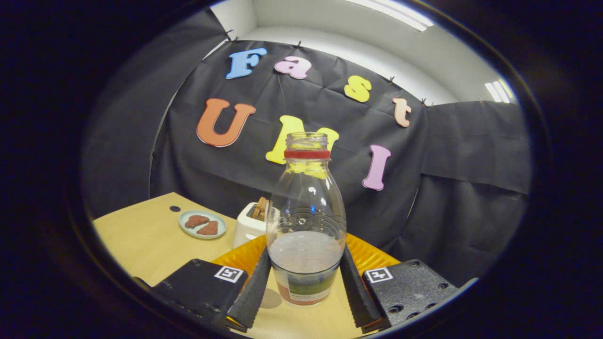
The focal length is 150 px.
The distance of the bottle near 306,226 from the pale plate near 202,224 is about 60.6 cm.
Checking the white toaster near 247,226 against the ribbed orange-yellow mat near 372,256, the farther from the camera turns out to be the white toaster.
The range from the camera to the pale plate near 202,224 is 48.9 cm.
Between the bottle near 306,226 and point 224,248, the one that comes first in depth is the bottle near 306,226.
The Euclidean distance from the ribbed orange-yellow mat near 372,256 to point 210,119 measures 93.8 cm.
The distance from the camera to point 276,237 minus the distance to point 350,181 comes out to -73.8 cm.
